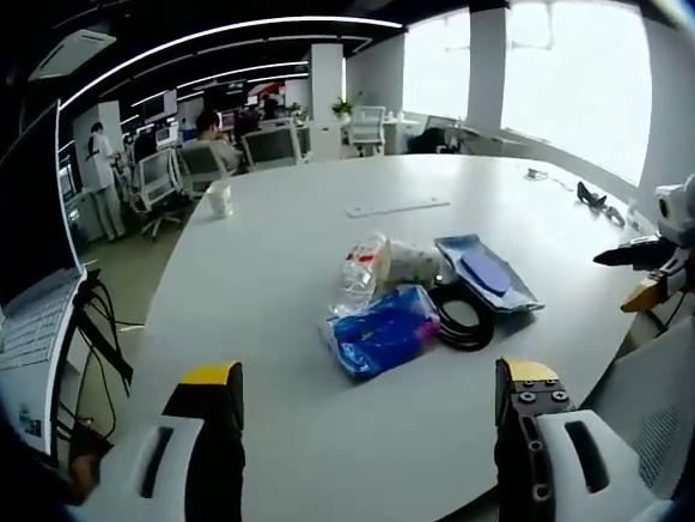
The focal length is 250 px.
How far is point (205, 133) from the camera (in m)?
1.623
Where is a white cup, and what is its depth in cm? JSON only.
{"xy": [220, 200], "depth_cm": 58.3}
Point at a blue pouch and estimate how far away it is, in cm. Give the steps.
Location: (375, 339)
Edges: (372, 304), (399, 365)
Apparent span = sqrt((399 - 372)**2 + (365 - 304)**2) = 67 px
True span ~ 8.1 cm
Depth = focal length * true span / apparent span = 250 * 8.1 / 67 = 30.2 cm
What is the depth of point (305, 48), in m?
4.184
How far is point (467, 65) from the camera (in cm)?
243.1
